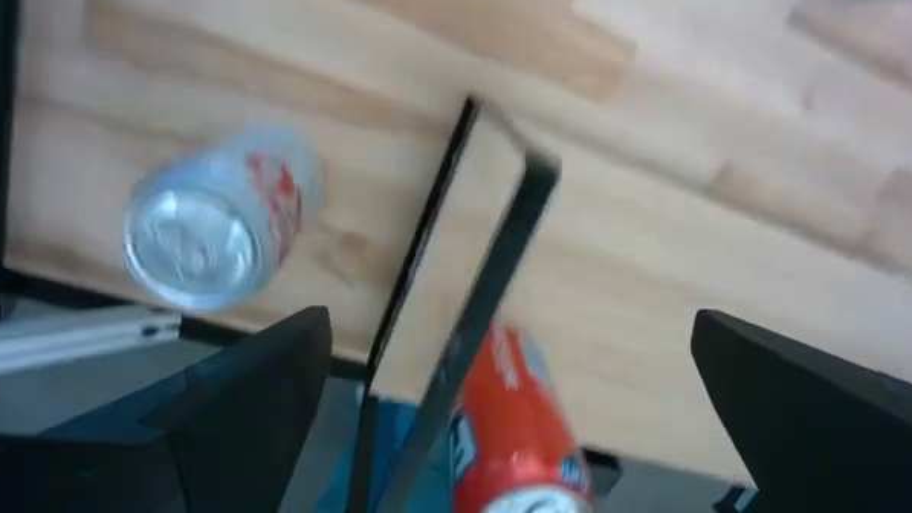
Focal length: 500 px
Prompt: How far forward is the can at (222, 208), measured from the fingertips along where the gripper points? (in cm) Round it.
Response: approximately 9 cm

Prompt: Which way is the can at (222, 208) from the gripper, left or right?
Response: left

